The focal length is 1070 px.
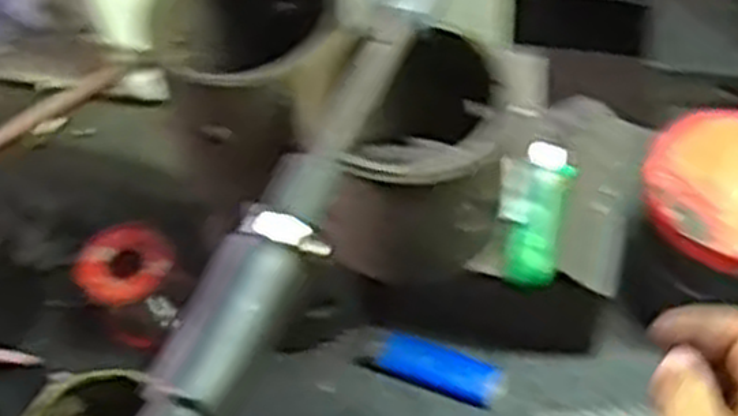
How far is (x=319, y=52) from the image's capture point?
45.1 centimetres

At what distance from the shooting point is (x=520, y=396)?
0.601 metres

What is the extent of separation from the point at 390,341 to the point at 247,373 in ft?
0.871

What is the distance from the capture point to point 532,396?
0.600m

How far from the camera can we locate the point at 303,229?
388 millimetres

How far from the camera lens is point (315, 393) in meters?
0.622

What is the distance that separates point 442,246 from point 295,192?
78 mm

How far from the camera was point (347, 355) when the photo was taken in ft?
2.068

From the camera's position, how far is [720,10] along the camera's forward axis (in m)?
0.953

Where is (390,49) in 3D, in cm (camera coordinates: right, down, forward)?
(0.9, -6.4, 43.3)

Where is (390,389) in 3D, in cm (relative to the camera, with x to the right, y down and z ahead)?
(1.3, 10.4, 61.7)

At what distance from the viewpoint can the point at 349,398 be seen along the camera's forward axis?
61.8 centimetres

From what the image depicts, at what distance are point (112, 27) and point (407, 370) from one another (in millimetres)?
257

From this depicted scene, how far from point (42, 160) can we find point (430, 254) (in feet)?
1.200

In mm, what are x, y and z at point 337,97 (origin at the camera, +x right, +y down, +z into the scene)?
(-12, -44, 428)

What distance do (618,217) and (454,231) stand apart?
14.9 centimetres

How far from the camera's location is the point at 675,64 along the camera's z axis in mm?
944
